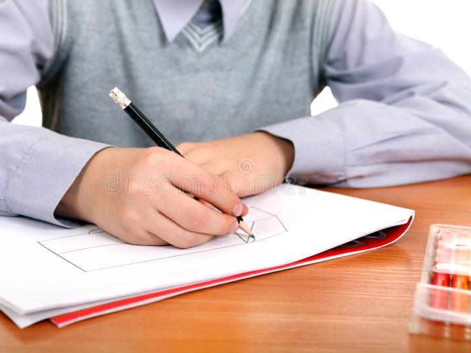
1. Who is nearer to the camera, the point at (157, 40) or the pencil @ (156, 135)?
The pencil @ (156, 135).
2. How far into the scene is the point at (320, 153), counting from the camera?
81 cm.
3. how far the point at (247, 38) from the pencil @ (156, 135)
37 cm.
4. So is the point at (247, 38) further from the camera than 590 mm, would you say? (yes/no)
Yes.
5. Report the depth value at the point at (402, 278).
60 cm.
